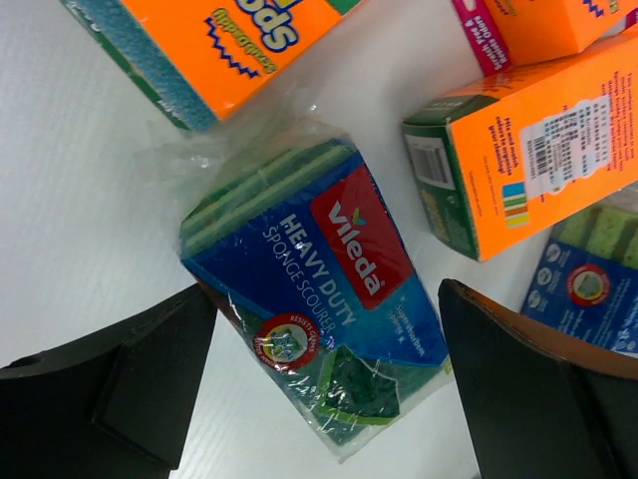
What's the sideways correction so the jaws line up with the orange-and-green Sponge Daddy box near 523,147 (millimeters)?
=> 88 mm to the right
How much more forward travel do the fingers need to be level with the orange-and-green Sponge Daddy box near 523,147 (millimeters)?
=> 62 mm
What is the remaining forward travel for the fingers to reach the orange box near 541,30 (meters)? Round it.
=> 0.11 m
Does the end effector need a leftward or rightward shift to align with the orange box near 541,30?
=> Right
